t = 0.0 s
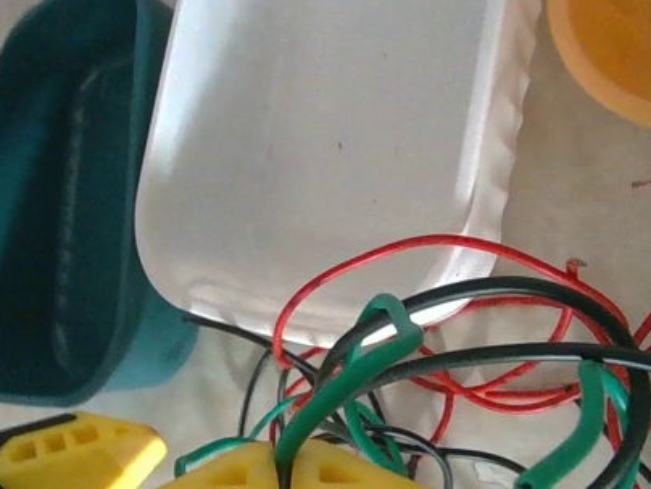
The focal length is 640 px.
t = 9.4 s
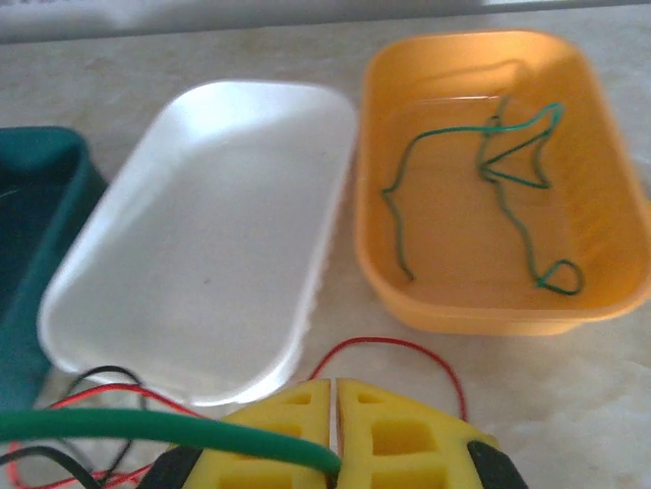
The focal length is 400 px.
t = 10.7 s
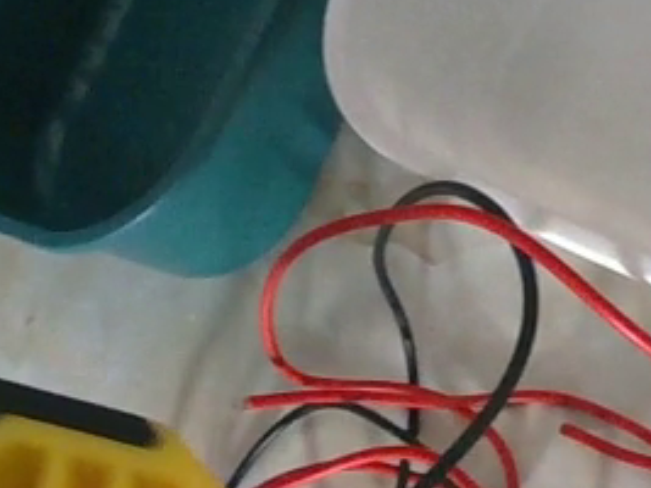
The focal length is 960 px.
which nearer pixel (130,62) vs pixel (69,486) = Pixel (69,486).
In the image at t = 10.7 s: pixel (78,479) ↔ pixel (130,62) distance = 9.8 inches.
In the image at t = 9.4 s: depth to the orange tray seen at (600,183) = 10.1 inches.
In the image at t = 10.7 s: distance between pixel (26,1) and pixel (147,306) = 5.2 inches.
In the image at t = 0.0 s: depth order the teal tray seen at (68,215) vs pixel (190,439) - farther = The teal tray seen at (68,215).
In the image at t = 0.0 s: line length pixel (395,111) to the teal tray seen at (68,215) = 10.3 inches.
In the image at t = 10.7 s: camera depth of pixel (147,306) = 13.4 inches.
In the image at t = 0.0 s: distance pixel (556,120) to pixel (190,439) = 9.4 inches.
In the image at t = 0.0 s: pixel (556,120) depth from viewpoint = 10.0 inches.
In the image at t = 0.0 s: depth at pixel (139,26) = 12.6 inches.
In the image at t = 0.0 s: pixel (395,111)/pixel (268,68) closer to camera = Pixel (395,111).
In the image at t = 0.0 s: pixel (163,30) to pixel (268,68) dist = 2.4 inches.
